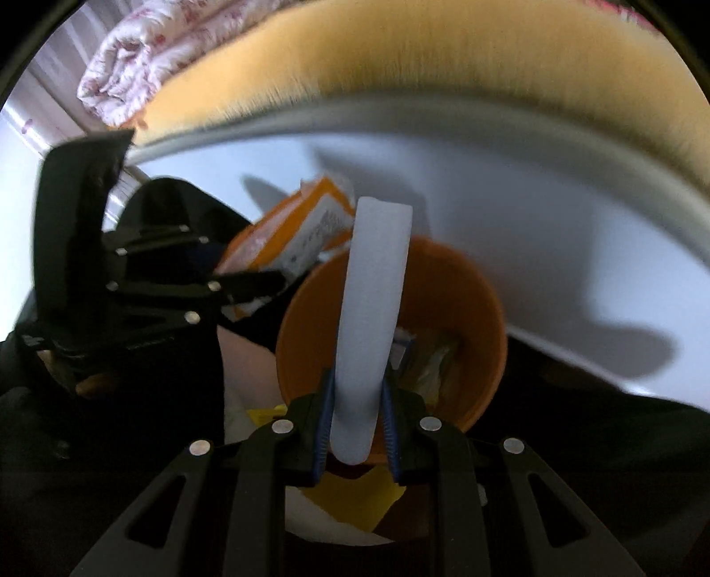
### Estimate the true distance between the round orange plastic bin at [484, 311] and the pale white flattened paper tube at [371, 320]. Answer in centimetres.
20.6 cm

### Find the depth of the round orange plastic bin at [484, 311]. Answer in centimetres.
26.4 cm

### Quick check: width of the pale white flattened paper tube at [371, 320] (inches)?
0.9 in

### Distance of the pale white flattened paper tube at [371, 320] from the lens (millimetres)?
102 mm

